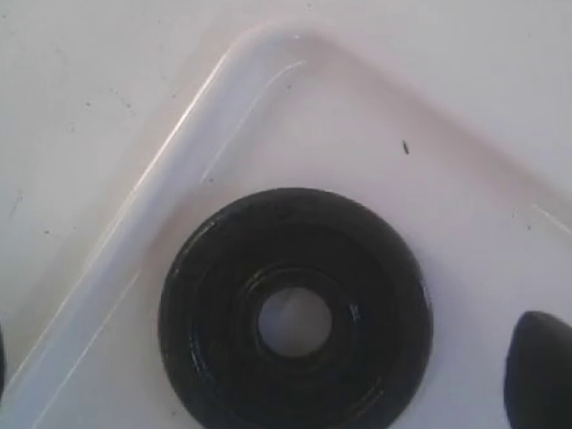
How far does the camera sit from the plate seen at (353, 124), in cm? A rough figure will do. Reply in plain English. The plate seen at (353, 124) has a depth from the camera of 23 cm.
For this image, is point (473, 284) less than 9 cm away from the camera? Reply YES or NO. NO.
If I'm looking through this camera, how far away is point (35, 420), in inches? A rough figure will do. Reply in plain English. The estimated depth of point (35, 420) from the camera is 9 in.
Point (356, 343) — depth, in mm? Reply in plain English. The camera sees point (356, 343) at a depth of 217 mm.
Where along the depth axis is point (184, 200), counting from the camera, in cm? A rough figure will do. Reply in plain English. The estimated depth of point (184, 200) from the camera is 22 cm.
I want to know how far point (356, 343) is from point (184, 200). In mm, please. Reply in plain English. A straight line from point (356, 343) to point (184, 200) would be 77 mm long.
